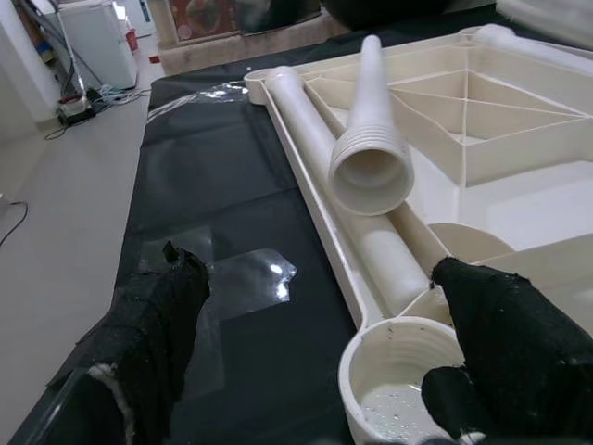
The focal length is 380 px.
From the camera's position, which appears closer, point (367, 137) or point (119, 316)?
point (119, 316)

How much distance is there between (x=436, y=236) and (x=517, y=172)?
149mm

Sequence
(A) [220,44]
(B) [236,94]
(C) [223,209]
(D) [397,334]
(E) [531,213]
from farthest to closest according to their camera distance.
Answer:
(A) [220,44] > (B) [236,94] > (C) [223,209] > (E) [531,213] > (D) [397,334]

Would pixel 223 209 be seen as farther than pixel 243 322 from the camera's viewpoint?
Yes

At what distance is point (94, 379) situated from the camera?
58 millimetres

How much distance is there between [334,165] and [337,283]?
7.5 centimetres

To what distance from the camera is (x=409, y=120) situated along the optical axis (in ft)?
1.204

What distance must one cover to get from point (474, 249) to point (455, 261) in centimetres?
11.5

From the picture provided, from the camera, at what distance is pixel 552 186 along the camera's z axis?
0.288 meters

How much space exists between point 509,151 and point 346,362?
0.783 ft

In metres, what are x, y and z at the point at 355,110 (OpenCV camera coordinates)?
(0.043, -0.086, 0.292)

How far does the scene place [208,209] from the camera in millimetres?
342

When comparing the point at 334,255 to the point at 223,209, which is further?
the point at 223,209

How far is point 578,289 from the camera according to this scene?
0.663 ft

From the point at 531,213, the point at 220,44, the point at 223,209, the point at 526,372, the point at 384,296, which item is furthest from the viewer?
the point at 220,44

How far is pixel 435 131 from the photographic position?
0.332 metres

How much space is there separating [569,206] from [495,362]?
245 millimetres

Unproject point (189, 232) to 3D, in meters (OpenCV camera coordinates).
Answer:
(-0.092, 0.008, 0.316)

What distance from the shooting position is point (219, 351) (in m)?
0.213

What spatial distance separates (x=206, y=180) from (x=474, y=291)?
0.337 metres

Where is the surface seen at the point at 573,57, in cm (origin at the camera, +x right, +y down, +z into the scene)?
(29.3, -17.7, 40.4)

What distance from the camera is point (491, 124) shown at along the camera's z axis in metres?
0.348

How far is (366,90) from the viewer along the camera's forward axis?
325mm
